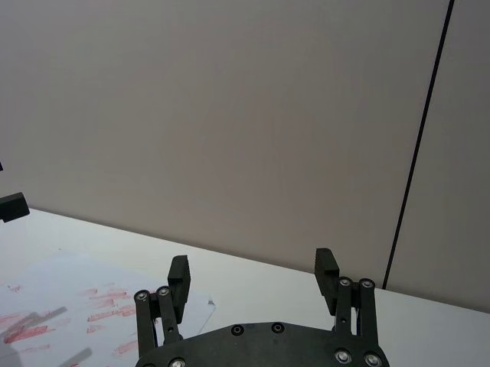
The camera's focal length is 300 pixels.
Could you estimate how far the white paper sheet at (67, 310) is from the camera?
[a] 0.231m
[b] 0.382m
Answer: b
